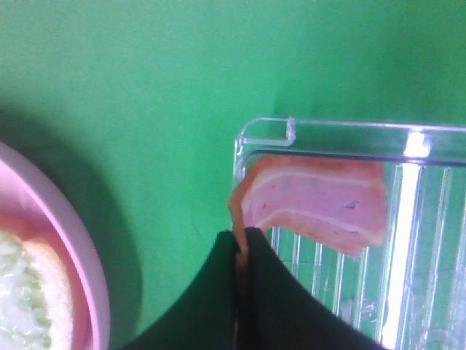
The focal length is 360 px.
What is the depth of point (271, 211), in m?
0.170
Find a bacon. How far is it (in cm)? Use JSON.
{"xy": [314, 207], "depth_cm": 17.3}
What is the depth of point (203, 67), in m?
0.181
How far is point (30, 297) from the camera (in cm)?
18.3
